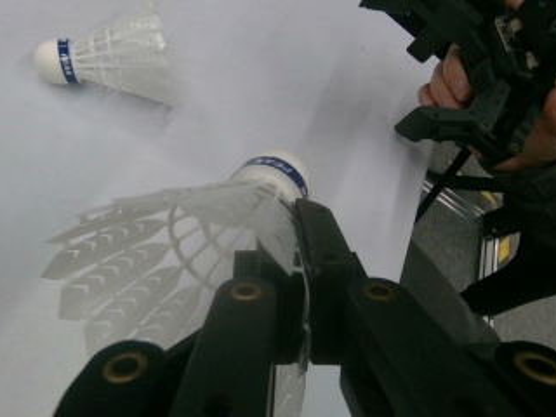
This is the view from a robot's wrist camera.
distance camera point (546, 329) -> 146.3 cm.
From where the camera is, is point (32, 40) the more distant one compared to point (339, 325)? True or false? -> True.
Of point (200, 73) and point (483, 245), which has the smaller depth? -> Point (200, 73).
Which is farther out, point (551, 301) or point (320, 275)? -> Point (551, 301).
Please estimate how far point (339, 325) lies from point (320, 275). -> 1.1 cm.
